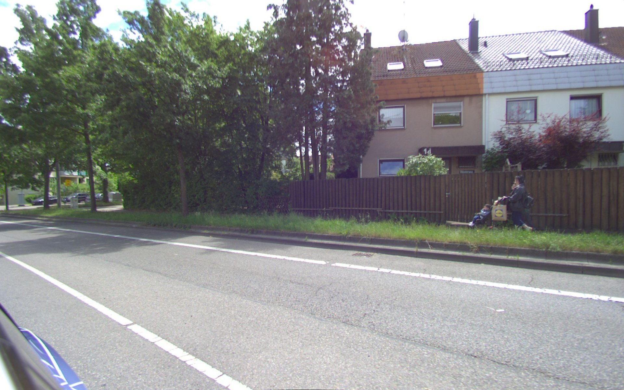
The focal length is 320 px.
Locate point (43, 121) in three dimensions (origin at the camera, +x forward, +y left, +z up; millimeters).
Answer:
(20397, 16593, 4448)

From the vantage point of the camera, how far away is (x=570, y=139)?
1236 centimetres

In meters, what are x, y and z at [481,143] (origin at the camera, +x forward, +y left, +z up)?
(15.98, -8.58, 2.42)

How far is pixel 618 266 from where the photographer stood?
5.65m

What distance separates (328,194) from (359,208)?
165cm

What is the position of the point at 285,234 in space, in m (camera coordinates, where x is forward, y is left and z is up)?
(10.45, 0.69, -1.28)

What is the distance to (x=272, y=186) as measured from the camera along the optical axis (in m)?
16.2

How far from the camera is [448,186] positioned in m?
11.0

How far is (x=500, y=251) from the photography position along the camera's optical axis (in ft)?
22.9

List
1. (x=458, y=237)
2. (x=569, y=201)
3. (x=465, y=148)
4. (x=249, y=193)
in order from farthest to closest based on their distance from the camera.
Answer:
(x=249, y=193)
(x=465, y=148)
(x=569, y=201)
(x=458, y=237)

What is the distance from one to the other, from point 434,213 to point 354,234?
3.78 meters

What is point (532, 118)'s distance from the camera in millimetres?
15748

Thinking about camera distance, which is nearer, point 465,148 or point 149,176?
point 465,148

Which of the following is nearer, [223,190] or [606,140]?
[606,140]

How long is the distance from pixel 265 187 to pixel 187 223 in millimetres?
4253

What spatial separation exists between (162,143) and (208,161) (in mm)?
4946

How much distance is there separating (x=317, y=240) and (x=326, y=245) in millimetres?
612

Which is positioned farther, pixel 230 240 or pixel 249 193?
pixel 249 193

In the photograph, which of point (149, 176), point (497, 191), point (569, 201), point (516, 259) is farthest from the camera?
point (149, 176)

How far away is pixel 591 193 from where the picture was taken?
341 inches

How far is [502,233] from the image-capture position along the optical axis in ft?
24.7

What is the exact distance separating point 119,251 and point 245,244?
11.9 ft

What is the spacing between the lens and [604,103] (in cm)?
1491
